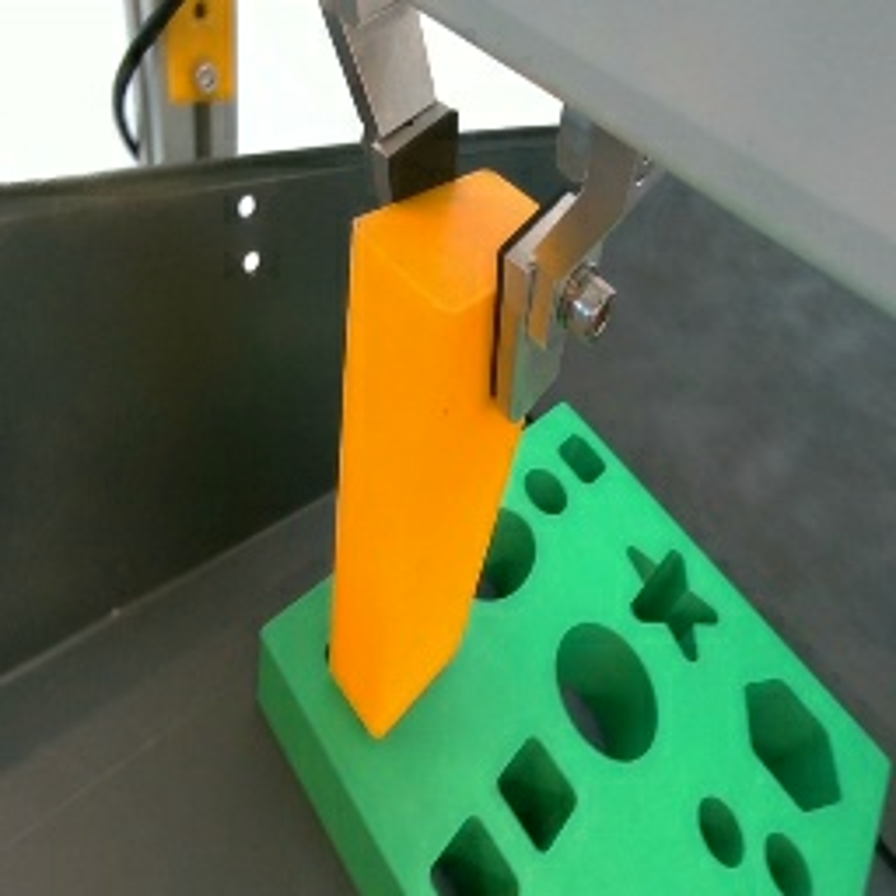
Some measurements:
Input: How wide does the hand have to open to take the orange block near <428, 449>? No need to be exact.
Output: 2 inches
